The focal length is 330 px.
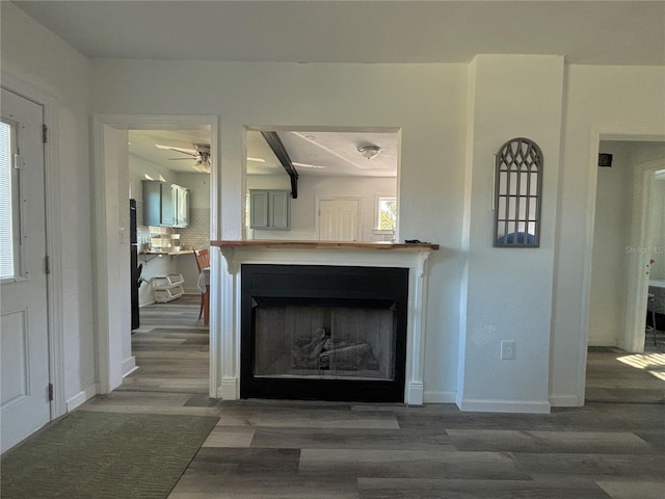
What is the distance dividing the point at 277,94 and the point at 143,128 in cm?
107

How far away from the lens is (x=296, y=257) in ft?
8.03

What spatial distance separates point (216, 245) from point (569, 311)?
8.78 ft

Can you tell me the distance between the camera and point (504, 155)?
2.31 meters

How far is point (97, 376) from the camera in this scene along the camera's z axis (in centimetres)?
255

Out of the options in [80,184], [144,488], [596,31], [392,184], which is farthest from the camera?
[392,184]

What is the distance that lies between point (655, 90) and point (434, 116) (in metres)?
1.60

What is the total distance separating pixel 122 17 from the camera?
6.27 feet

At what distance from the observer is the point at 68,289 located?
2.28 m

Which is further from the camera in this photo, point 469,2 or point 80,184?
point 80,184

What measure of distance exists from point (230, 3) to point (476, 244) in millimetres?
2153

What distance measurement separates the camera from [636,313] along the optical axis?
3.68 metres

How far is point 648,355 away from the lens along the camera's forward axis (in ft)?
11.8

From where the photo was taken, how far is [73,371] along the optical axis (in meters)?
2.34

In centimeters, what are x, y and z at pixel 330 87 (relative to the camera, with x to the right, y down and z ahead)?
(-1, -120, 242)

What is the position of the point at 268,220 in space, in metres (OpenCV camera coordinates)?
(-1.33, -0.60, 6.79)

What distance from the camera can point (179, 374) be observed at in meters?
2.93

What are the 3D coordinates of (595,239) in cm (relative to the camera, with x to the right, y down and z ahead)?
(308, -12, 381)

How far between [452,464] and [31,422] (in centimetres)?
257

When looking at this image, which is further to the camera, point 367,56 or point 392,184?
point 392,184

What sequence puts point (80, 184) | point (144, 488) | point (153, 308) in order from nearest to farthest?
1. point (144, 488)
2. point (80, 184)
3. point (153, 308)

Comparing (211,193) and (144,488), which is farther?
(211,193)

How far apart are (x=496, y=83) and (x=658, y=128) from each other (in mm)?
1269
